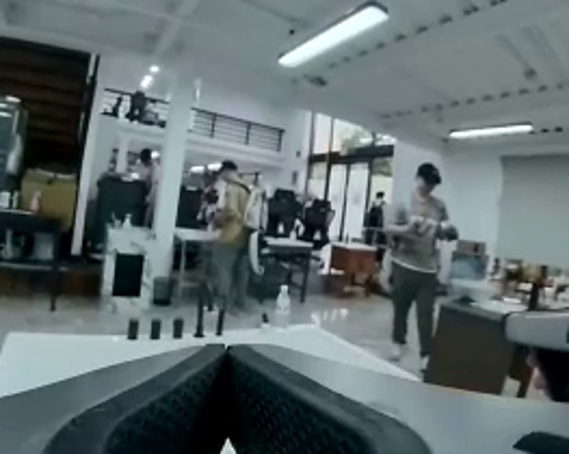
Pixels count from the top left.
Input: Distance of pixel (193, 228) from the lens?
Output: 376.9 cm from the camera.
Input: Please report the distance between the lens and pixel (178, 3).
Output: Close to 224.5 cm.
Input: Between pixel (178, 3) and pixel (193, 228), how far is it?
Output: About 245.1 cm, straight-line.
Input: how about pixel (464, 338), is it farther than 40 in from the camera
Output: yep
